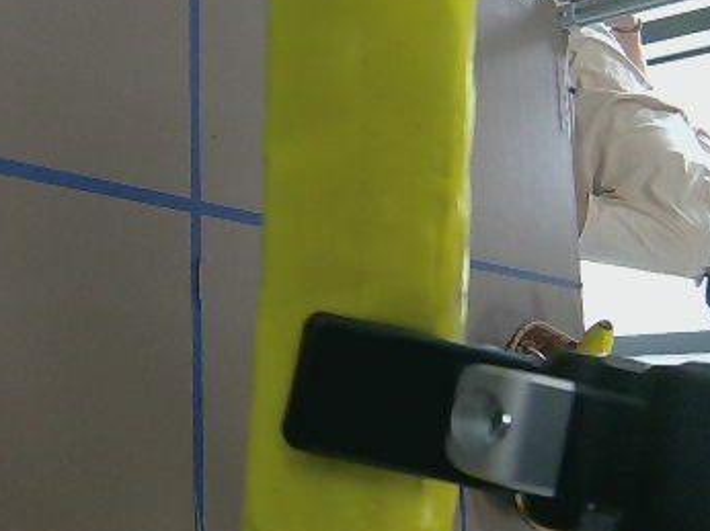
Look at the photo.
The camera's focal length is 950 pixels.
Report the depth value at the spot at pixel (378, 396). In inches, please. It's roughly 5.5 in from the lens.
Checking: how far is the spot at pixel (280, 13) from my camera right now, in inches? Close to 6.1 in.
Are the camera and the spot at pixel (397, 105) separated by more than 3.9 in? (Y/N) Y
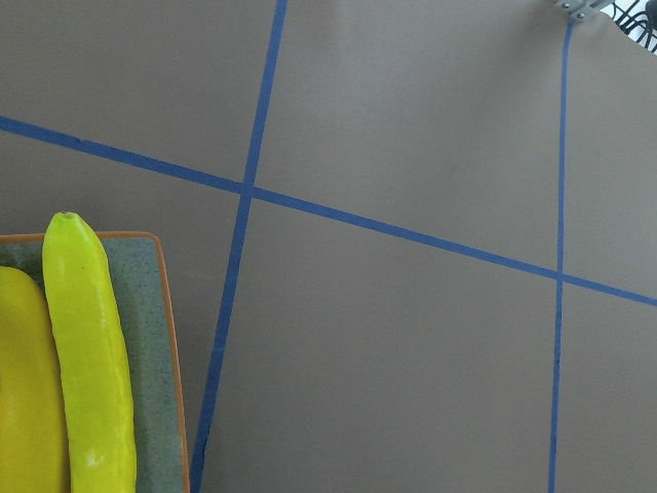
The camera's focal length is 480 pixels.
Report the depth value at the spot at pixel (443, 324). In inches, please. It's roughly 19.5 in from the lens.
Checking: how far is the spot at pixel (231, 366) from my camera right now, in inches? Close to 15.5 in.
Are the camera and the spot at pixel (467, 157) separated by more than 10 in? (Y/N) Y
